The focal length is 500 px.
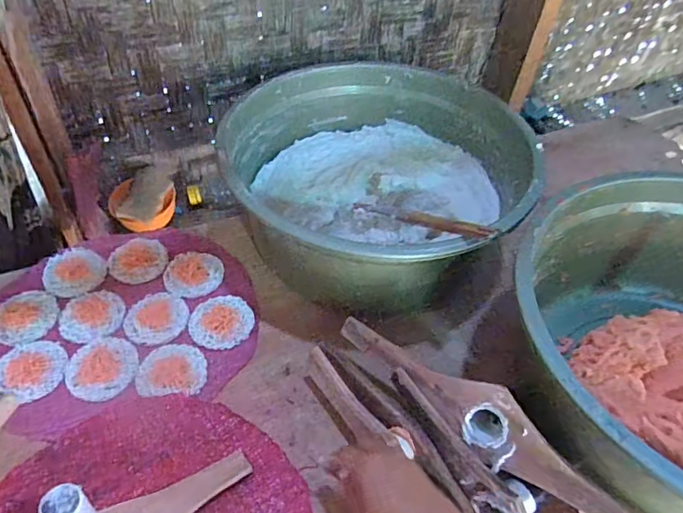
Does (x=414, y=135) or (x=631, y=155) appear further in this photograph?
(x=631, y=155)

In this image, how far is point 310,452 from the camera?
1.761 ft

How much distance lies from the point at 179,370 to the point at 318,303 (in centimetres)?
19.6

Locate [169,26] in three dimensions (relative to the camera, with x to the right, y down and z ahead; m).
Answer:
(-0.259, -0.345, 0.745)

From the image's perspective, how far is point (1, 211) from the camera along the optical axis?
65.4 centimetres

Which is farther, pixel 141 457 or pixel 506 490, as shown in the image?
pixel 141 457

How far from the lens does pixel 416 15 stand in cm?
90.7

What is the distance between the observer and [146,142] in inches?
33.57

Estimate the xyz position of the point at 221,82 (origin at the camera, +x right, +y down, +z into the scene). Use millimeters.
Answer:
(-203, -292, 840)

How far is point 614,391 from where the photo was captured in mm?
540

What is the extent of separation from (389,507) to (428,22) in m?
0.82

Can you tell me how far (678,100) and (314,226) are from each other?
1072 millimetres

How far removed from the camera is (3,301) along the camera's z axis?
0.64 meters

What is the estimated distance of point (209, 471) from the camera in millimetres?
495

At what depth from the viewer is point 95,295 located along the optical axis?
655 mm

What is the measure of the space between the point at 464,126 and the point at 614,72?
0.67 m

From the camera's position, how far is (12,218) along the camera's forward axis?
664 mm

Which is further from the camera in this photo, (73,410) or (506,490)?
(73,410)

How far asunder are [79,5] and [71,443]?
56.9 centimetres

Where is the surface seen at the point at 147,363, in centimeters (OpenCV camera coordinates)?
(-23.2, 12.7, 59.2)

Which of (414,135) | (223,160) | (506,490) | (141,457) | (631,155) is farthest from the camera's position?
(631,155)

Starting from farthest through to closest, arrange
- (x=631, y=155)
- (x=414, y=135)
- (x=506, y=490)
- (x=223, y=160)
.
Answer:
(x=631, y=155) > (x=414, y=135) > (x=223, y=160) > (x=506, y=490)

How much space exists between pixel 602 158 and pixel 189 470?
2.685 feet
